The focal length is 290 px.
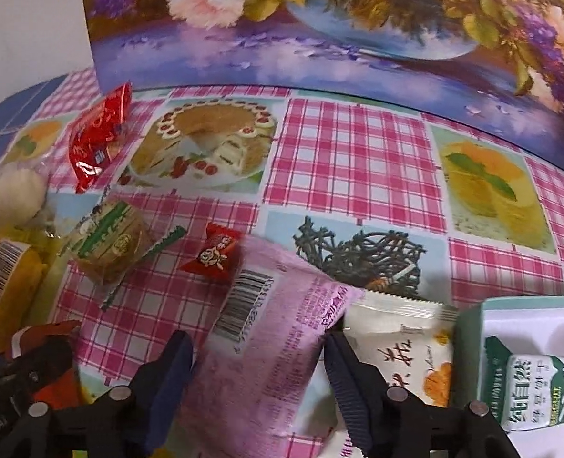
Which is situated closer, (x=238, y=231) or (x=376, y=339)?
(x=376, y=339)

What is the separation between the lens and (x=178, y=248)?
0.17 meters

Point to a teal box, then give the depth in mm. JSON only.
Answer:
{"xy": [470, 329], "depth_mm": 116}

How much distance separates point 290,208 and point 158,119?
15.7cm

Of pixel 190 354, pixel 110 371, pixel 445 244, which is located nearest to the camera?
pixel 190 354

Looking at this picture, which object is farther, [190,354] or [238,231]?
[238,231]

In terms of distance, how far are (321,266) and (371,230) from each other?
0.04m

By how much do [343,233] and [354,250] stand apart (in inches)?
0.48

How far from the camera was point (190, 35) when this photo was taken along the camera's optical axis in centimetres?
22.6

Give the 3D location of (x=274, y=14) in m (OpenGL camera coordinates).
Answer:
(-0.001, 0.187, -0.205)

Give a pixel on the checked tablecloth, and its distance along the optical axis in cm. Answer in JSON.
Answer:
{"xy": [346, 152], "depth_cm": 20.6}

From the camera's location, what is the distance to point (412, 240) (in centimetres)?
16.6

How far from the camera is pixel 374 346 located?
12.0 centimetres

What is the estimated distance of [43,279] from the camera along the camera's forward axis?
0.514 ft

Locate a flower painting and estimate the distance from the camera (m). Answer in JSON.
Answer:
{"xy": [346, 19], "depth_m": 0.197}

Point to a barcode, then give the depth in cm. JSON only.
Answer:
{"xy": [247, 305], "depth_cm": 11.4}

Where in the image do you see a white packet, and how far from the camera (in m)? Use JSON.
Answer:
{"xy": [398, 352], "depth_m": 0.117}

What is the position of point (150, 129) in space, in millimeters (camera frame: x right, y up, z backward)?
(-113, 91, -231)

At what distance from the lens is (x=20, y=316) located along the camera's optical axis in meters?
0.13

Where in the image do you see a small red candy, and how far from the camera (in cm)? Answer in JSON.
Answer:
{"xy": [215, 255], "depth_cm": 14.5}

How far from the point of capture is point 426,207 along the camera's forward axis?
0.589 feet

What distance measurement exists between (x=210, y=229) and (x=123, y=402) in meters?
0.12

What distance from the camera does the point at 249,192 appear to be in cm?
18.6
